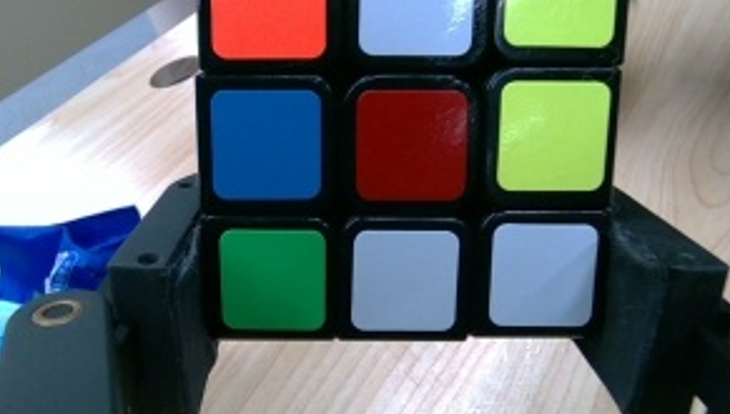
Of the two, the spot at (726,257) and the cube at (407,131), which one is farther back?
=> spot at (726,257)
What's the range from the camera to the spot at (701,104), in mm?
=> 273
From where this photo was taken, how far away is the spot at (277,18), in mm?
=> 75
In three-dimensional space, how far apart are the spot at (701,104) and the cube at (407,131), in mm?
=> 253
